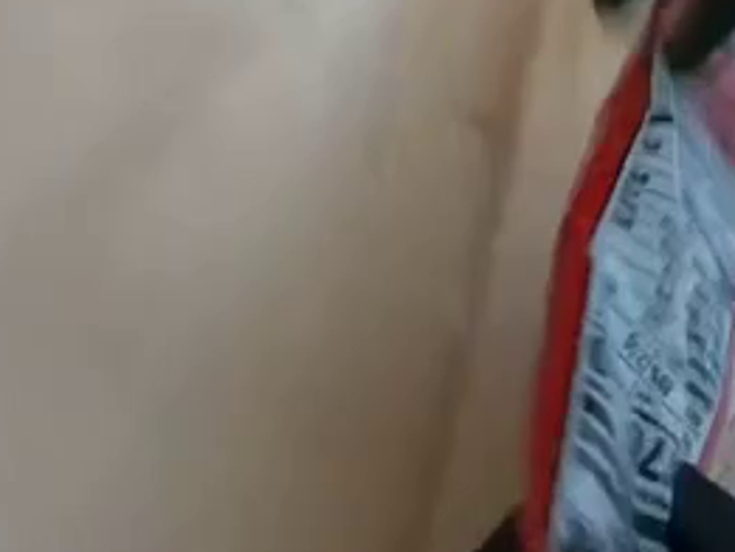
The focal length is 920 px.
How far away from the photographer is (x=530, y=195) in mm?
213

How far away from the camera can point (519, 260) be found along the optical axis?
0.197 meters

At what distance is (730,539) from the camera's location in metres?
0.078

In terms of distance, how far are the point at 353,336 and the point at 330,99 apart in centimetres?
6.1

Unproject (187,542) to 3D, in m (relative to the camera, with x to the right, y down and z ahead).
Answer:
(-0.025, 0.038, 0.133)

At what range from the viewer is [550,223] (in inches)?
8.25

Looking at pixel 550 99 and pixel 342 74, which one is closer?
pixel 342 74

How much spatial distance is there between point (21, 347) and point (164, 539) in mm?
35

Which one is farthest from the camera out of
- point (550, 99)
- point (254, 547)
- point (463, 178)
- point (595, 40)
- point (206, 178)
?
point (595, 40)

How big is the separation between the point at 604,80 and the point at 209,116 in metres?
0.125

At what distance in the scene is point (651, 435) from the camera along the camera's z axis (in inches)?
3.76

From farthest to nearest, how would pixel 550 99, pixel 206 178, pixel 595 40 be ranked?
pixel 595 40 → pixel 550 99 → pixel 206 178

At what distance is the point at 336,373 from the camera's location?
0.160 metres

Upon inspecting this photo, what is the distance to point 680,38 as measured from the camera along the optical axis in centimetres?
14.1

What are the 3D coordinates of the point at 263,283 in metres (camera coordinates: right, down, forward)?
(-0.017, 0.001, 0.166)

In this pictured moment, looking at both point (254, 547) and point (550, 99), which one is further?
point (550, 99)

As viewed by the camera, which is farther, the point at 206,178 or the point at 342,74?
the point at 342,74

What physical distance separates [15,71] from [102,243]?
0.037 m

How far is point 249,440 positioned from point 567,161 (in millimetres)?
119

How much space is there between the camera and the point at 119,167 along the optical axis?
0.553ft

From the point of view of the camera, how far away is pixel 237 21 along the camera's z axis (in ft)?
0.674

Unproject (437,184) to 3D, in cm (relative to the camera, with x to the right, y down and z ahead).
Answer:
(1.6, -2.0, 20.1)

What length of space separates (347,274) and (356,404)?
1.08 inches
